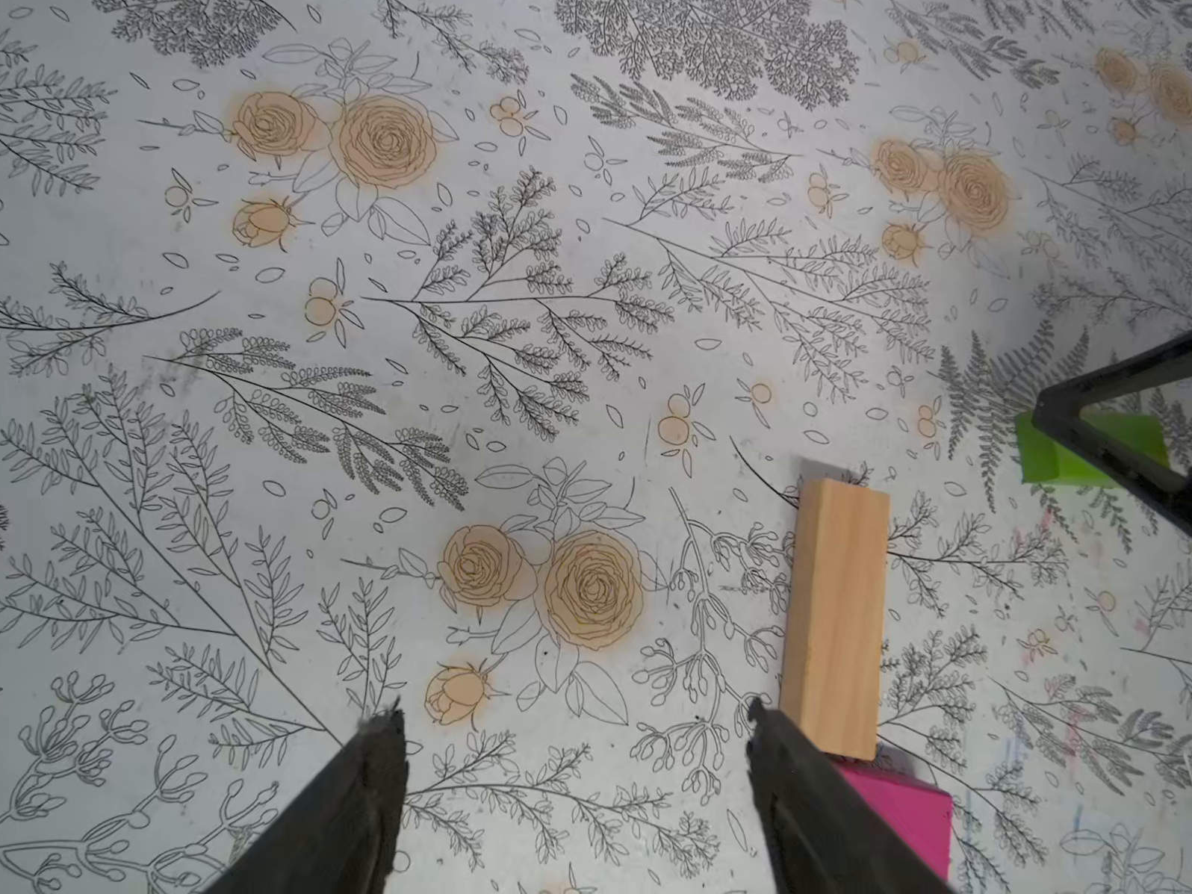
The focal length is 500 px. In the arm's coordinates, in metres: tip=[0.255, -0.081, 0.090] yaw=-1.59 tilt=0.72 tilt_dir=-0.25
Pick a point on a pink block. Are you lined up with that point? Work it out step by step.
Pink block: pixel (914, 805)
Going straight down, the gripper lands at: (521, 662)
Error right in the image ≈ 0.133 m
Error up in the image ≈ -0.045 m
Image right, in the arm's axes = (cos(yaw), sin(yaw)) = (cos(-1.59), sin(-1.59)) = (-0.019, -1.000)
Image up, in the arm's axes = (-sin(yaw), cos(yaw)) = (1.000, -0.019)
Move = error right × image right + error up × image up = 0.133 × (-0.019, -1.000) + (-0.045) × (1.000, -0.019) = (-0.048, -0.132) m
New position = tip + move = (0.255, -0.081) + (-0.048, -0.132) = (0.207, -0.213) m
Length of the move = √((-0.048)² + (-0.132)²) = 0.140 m
Lined up (within 0.02 m)? 0.140 ≥ 0.02, so no
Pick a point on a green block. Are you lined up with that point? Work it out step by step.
Green block: pixel (1048, 462)
Going straight down, the gripper lands at: (521, 662)
Error right in the image ≈ 0.222 m
Error up in the image ≈ 0.068 m
Image right, in the arm's axes = (cos(yaw), sin(yaw)) = (cos(-1.59), sin(-1.59)) = (-0.019, -1.000)
Image up, in the arm's axes = (-sin(yaw), cos(yaw)) = (1.000, -0.019)
Move = error right × image right + error up × image up = 0.222 × (-0.019, -1.000) + 0.068 × (1.000, -0.019) = (0.064, -0.223) m
New position = tip + move = (0.255, -0.081) + (0.064, -0.223) = (0.319, -0.304) m
Length of the move = √(0.064² + (-0.223)²) = 0.232 m
Lined up (within 0.02 m)? 0.232 ≥ 0.02, so no
